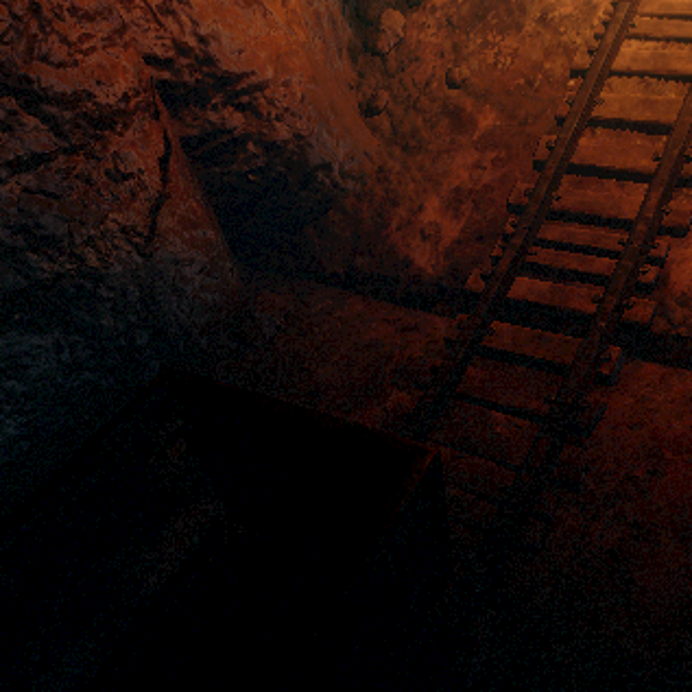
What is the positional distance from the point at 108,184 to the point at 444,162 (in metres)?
2.44

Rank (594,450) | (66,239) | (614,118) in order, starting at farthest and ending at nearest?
1. (614,118)
2. (66,239)
3. (594,450)

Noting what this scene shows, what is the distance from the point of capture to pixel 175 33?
460cm

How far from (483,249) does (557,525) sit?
224 centimetres

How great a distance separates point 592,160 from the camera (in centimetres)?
492

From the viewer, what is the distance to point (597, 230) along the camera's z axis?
15.6 ft

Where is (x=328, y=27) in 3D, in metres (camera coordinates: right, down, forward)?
(-0.11, -2.46, 6.17)

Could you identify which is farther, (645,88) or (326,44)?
(326,44)

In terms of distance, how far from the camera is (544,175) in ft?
16.0

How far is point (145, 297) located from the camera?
4615 millimetres

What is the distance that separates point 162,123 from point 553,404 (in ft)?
9.67

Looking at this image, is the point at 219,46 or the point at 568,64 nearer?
the point at 219,46

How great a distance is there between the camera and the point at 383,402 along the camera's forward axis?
4247mm

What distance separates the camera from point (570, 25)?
5.72 meters

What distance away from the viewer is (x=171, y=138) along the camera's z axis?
4827 mm

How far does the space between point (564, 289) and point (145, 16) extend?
2.89 meters

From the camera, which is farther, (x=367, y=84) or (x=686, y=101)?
(x=367, y=84)

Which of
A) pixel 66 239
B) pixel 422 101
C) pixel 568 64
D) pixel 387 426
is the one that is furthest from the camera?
pixel 422 101

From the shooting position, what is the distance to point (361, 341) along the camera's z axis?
4.71 meters

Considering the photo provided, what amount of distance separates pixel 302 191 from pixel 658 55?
2655 millimetres

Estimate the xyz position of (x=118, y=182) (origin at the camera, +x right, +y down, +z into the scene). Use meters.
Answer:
(-1.33, -0.92, 4.47)

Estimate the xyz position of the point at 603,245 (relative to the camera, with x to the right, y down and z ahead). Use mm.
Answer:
(1637, -603, 4525)

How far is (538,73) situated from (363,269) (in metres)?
2.01
